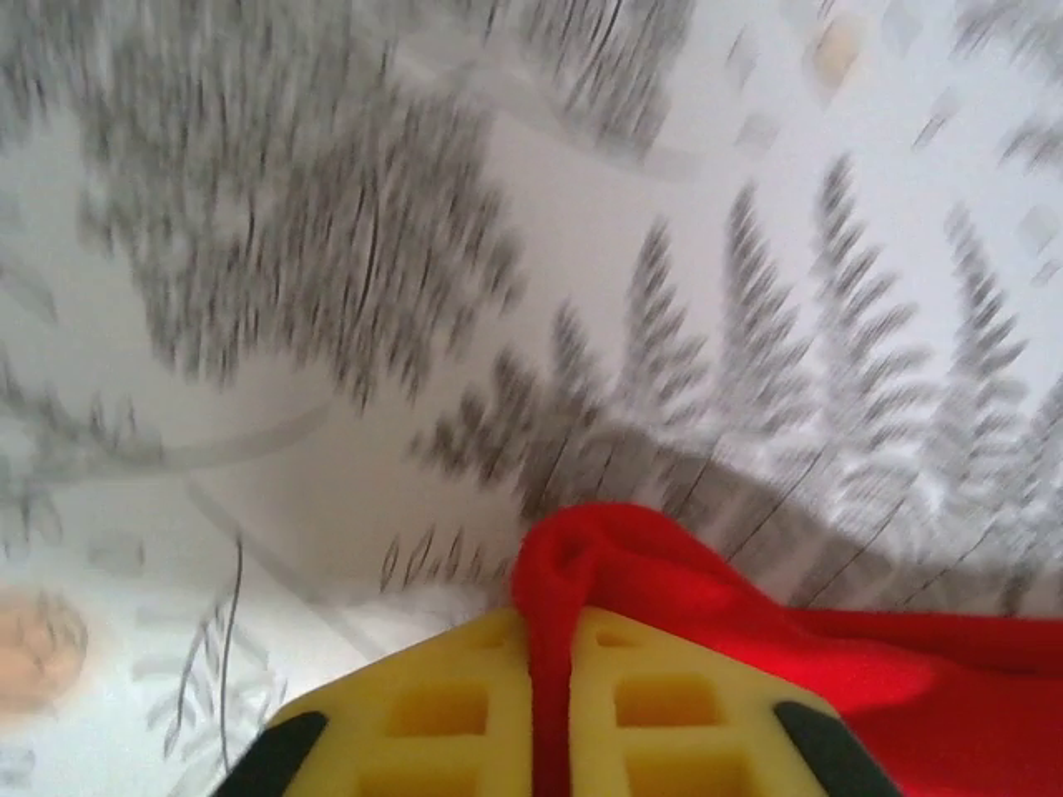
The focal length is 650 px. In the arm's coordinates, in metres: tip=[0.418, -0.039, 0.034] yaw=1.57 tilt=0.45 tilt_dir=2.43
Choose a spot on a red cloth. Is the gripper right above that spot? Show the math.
Red cloth: pixel (595, 573)
Where the gripper would land: (518, 590)
Offset right in the image ~ 0.011 m
Offset up in the image ~ 0.004 m
Image right, in the arm's axes = (cos(yaw), sin(yaw)) = (cos(1.57), sin(1.57)) = (0.001, 1.000)
Image up, in the arm's axes = (-sin(yaw), cos(yaw)) = (-1.000, 0.001)
Move = offset right * image right + offset up * image up = 0.011 * (0.001, 1.000) + 0.004 * (-1.000, 0.001) = (-0.004, 0.011) m
Target = tip + move = (0.418, -0.039) + (-0.004, 0.011) = (0.414, -0.028) m
Distance to move = sqrt((-0.004)**2 + 0.011**2) = 0.012 m
Lined up (within 0.02 m)? 0.012 < 0.02, so yes
